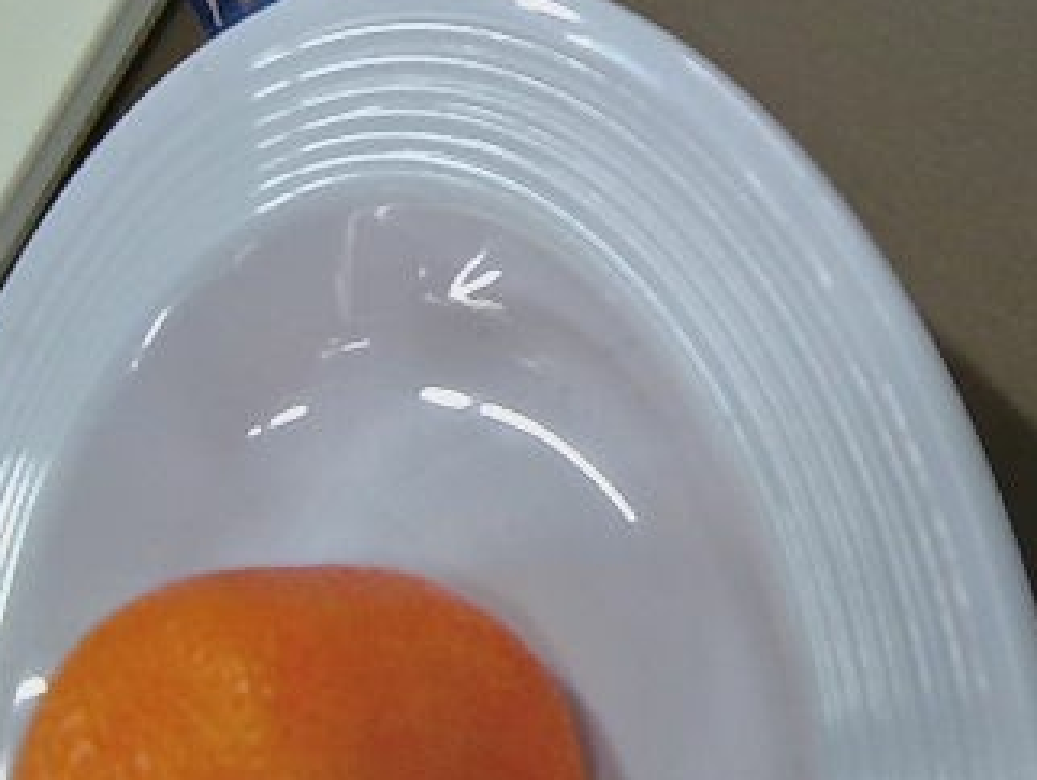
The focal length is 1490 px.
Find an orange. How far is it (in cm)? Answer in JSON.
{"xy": [278, 759], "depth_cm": 16.3}
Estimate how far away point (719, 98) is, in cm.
16.3
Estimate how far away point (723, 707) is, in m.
0.182
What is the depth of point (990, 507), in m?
0.134
